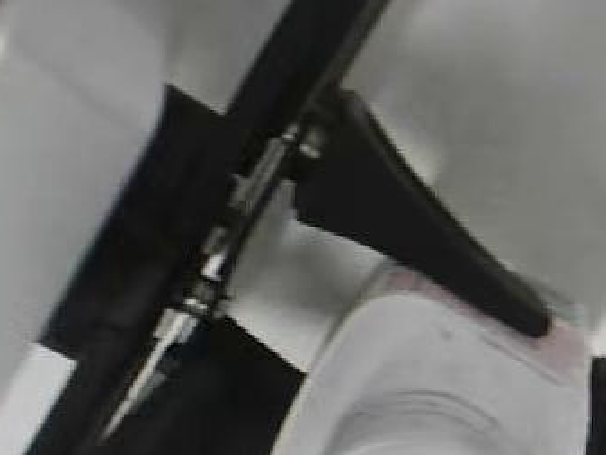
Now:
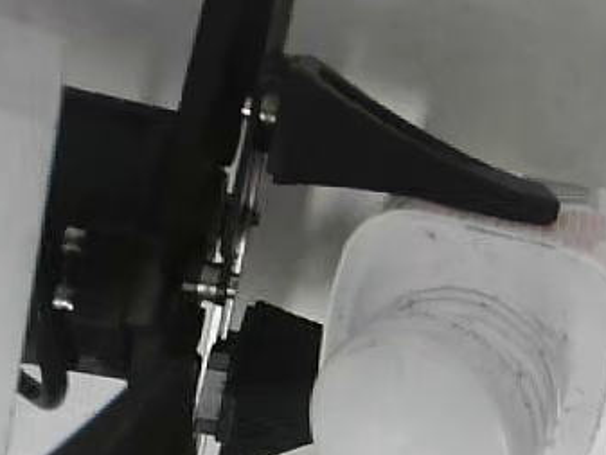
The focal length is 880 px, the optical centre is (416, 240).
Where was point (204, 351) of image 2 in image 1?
[155, 349]
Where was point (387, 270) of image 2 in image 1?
[390, 348]
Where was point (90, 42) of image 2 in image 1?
out of view
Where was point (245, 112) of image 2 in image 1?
[287, 136]
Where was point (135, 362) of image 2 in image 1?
[92, 351]
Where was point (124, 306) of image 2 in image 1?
[111, 302]
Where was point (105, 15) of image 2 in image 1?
out of view
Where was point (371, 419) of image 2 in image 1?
out of view
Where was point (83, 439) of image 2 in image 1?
on the gripper
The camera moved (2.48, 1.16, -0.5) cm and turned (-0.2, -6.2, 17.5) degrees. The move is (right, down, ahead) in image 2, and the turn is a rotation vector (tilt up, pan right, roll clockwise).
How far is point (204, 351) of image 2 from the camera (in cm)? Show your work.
Match in image 1: (155, 349)
Lens distortion: small
Corrected for the turn = (155, 349) rotated by (0.2, 6.2, -17.5) degrees = (297, 401)
Disparity in x = 297 - 204 = 93 px
Pixels from centre = 297 - 416 = -119 px
Depth = (focal length * move right - pixels from centre * move ahead) / disparity = (880 * 2.48 - (-119) * (-0.5)) / 93 = (2182.4 - 59.5) / 93 = 2122.9 / 93 = 22.8 cm
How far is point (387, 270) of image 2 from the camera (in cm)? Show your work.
Match in image 1: (390, 348)
Lens distortion: small
Corrected for the turn = (390, 348) rotated by (0.2, 6.2, -17.5) degrees = (517, 334)
Disparity in x = 517 - 387 = 130 px
Pixels from centre = 517 - 416 = 101 px
Depth = (focal length * move right - pixels from centre * move ahead) / disparity = (880 * 2.48 - 101 * (-0.5)) / 130 = (2182.4 - (-50.5)) / 130 = 2232.9 / 130 = 17.2 cm
